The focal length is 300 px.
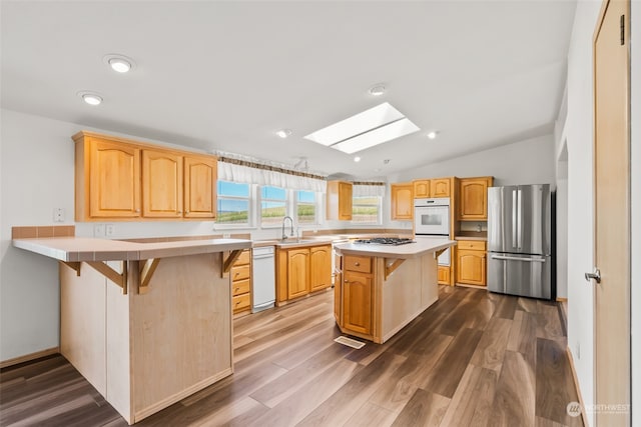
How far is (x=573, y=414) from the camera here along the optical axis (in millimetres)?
1810

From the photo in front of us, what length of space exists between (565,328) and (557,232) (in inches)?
67.7

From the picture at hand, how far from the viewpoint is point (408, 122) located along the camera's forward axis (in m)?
4.05

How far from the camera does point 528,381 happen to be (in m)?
2.16

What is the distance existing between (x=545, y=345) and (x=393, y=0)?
3129mm

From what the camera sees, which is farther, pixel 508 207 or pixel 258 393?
pixel 508 207

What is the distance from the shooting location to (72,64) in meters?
1.91

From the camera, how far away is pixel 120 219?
9.06 ft

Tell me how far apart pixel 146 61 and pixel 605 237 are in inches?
105

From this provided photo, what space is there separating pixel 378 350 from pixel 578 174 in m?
2.05

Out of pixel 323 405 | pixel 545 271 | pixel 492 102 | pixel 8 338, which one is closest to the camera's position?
pixel 323 405

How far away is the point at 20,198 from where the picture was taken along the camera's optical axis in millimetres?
2508

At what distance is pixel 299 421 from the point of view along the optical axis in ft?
5.77

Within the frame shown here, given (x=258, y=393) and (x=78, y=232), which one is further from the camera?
(x=78, y=232)

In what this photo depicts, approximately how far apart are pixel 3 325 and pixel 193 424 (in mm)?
2030

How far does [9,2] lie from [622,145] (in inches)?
106

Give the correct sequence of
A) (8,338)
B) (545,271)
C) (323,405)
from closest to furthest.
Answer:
1. (323,405)
2. (8,338)
3. (545,271)

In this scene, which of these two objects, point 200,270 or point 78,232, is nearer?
point 200,270

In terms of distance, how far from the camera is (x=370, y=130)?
13.7ft

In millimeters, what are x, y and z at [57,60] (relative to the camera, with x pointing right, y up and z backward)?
(-1635, 953, -1866)

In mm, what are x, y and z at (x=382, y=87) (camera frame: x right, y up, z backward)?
(546, 1118, -2658)

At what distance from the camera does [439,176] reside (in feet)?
19.5

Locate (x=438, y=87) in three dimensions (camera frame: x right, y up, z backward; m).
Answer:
(1.12, 1.20, -2.84)
